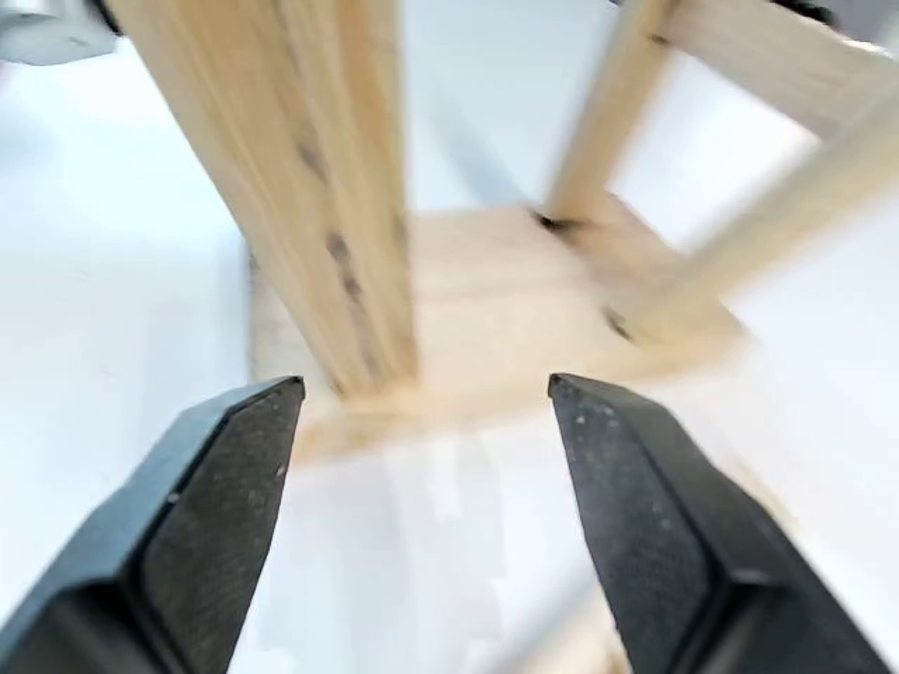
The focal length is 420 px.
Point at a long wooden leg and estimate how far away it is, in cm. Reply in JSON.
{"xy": [638, 52], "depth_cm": 18.2}
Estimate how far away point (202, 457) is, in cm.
6.3
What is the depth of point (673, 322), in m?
0.188
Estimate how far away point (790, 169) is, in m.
0.131
